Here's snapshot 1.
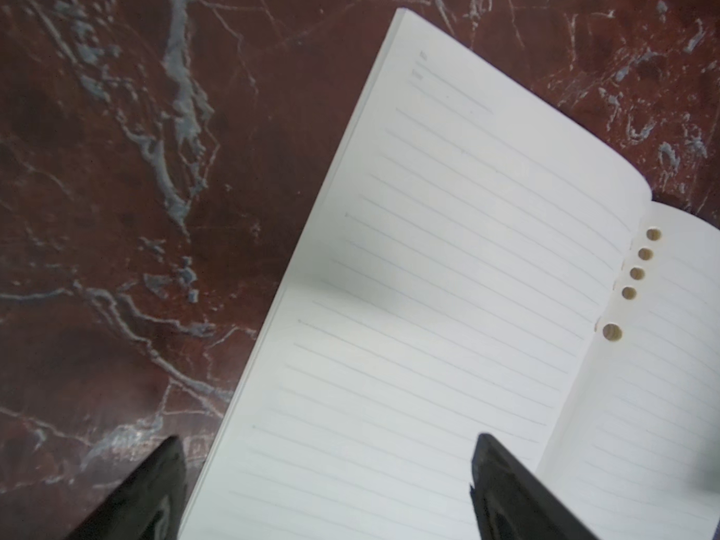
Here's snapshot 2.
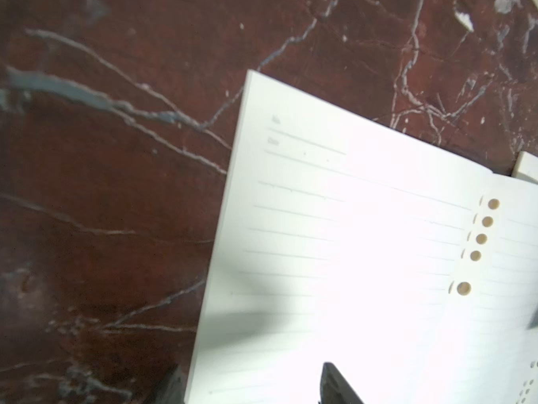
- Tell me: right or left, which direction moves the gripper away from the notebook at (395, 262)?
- Left.
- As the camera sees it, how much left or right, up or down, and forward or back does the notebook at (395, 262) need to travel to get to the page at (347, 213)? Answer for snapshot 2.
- Left 0.030 m, up 0.022 m and back 0.018 m.
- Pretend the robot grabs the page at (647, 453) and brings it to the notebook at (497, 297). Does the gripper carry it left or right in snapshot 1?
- Left.
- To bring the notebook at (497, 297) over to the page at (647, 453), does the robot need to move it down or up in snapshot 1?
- Down.
